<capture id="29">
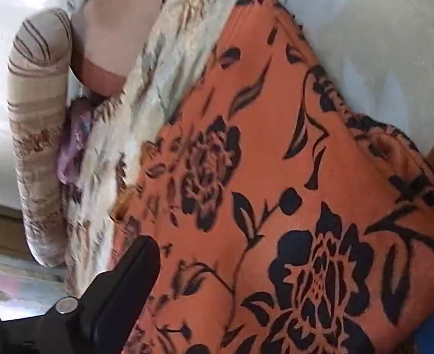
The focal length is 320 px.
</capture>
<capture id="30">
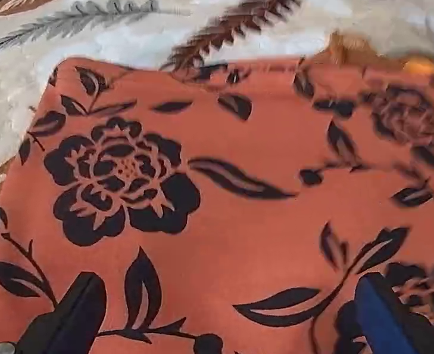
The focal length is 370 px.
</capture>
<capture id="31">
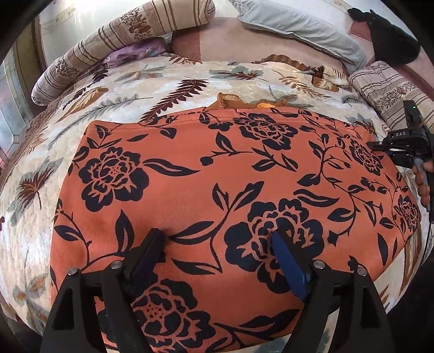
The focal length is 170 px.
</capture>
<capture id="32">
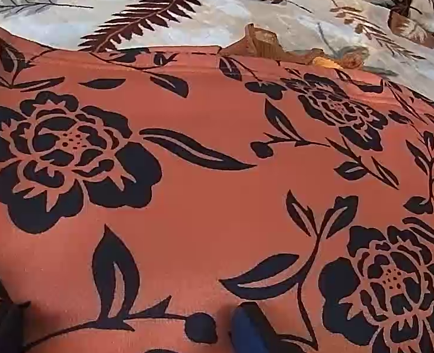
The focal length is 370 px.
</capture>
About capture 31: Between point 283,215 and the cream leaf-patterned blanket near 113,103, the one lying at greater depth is the cream leaf-patterned blanket near 113,103.
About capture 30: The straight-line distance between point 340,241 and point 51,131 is 155 mm.
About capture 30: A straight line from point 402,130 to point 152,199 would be 145 mm long.
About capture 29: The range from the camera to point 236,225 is 168 mm.
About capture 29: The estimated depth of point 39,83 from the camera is 574 mm.
